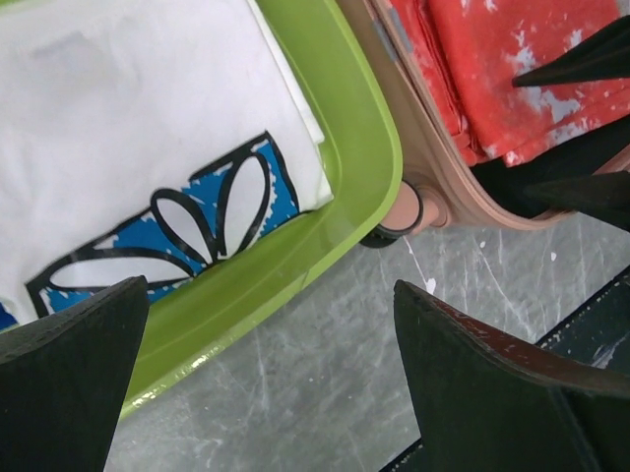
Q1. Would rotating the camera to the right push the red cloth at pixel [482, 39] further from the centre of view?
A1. no

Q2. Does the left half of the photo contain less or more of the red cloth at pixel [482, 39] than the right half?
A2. less

